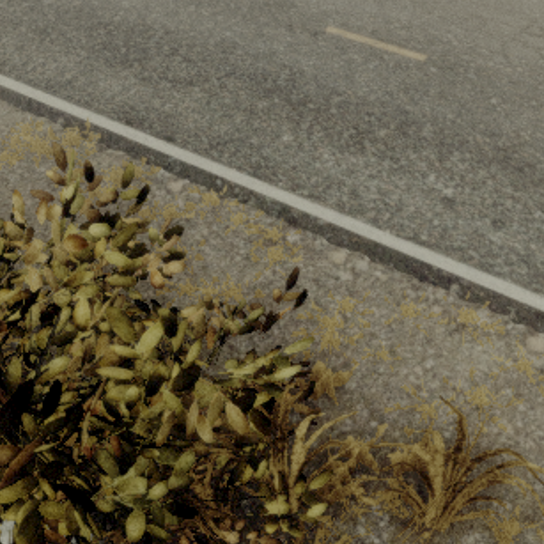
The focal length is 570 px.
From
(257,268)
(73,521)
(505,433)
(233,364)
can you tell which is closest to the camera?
(73,521)

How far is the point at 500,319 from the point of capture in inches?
218

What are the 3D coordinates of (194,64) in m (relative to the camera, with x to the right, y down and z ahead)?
(-1.09, -3.09, 8.84)

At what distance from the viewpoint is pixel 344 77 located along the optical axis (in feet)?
27.5

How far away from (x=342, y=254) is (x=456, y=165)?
1992 mm

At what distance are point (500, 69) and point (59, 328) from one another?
7.58 meters

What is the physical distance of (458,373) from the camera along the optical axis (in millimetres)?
5322

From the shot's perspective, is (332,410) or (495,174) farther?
(495,174)

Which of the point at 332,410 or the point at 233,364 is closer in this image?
the point at 233,364

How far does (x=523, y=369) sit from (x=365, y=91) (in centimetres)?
471

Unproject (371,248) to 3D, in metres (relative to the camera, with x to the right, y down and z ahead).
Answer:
(1.16, -0.26, 6.36)

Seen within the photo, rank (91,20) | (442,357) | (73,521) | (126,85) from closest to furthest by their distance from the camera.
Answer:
(73,521)
(442,357)
(126,85)
(91,20)

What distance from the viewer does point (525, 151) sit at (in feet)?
23.0

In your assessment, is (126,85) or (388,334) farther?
(126,85)

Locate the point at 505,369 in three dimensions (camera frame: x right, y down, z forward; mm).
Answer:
(2312, 961, 5270)

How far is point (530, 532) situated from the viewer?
4310 millimetres

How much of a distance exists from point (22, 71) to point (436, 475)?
8356 mm

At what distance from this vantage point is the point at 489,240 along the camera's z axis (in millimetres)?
6167

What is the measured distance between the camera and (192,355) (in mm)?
2771

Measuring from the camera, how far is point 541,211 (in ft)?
20.8

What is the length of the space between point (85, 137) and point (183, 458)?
6.39m

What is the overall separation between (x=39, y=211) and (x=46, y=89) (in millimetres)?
6437

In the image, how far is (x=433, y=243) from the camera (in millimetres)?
6231
